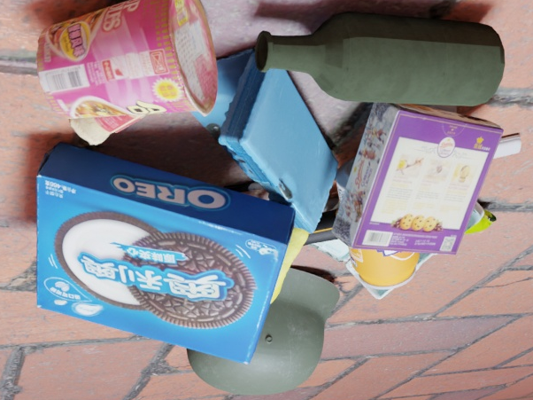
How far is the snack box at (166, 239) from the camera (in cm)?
80.9
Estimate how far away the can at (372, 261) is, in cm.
89.9
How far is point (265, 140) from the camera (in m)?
0.728
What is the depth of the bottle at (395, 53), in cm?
66.8
